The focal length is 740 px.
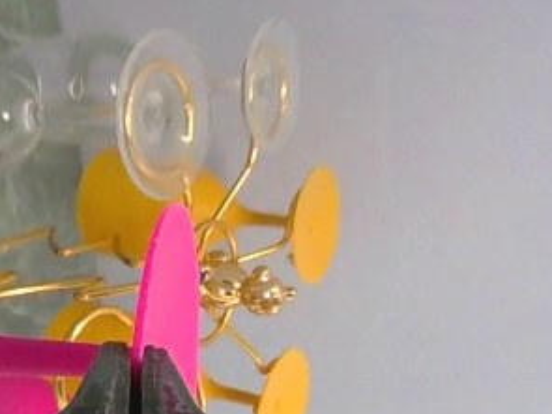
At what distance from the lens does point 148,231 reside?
49.1 centimetres

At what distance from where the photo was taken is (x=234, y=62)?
0.627 meters

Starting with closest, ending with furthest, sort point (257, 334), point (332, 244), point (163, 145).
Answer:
point (163, 145)
point (332, 244)
point (257, 334)

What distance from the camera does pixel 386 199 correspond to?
0.605m

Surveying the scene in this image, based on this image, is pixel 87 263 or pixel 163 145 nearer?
pixel 163 145

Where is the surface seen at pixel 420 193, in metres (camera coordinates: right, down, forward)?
(0.108, -0.009, 0.592)

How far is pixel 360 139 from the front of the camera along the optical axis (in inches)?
23.67

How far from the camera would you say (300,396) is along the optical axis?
474 mm

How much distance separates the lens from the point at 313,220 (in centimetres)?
47.6

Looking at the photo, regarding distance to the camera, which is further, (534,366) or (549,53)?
(534,366)

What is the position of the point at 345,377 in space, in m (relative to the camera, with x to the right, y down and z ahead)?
(0.061, 0.153, 0.667)

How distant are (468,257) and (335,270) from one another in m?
0.110

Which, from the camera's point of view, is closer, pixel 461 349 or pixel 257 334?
pixel 461 349

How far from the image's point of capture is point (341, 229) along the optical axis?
2.066ft

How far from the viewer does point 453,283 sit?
23.61 inches

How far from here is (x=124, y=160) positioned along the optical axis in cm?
28.2

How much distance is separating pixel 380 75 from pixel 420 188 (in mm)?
90

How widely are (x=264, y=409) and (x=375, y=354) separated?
0.236 m

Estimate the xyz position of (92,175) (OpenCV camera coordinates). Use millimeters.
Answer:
(-129, -23, 509)

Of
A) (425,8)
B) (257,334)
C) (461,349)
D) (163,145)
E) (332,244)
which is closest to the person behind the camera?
(163,145)

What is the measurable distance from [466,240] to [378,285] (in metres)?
0.082

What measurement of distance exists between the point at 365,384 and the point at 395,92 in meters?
0.255

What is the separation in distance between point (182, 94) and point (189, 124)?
0.56 inches
